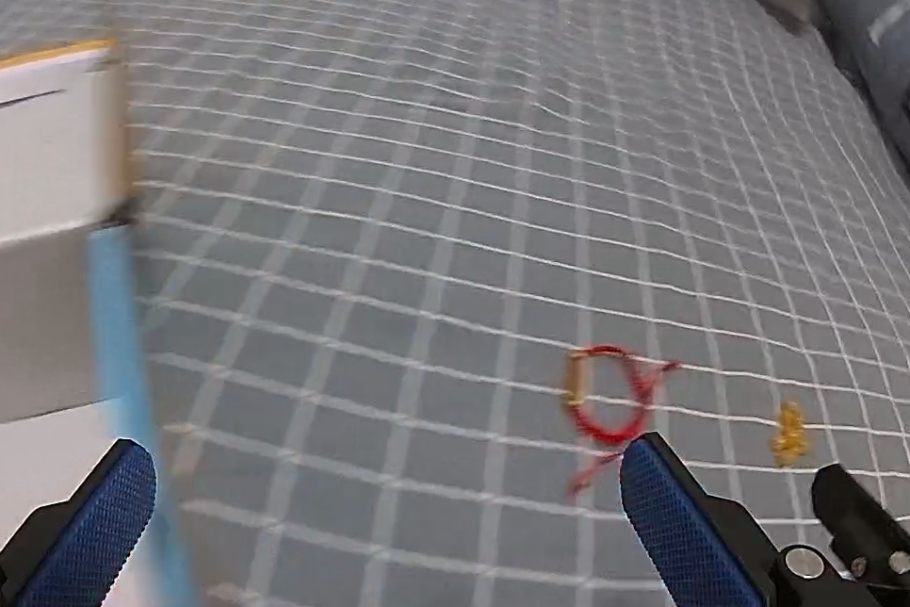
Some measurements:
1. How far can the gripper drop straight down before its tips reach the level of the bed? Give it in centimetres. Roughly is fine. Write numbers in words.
Fourteen centimetres
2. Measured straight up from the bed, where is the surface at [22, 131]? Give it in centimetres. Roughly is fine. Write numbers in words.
Five centimetres
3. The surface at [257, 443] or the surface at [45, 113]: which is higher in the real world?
The surface at [45, 113]
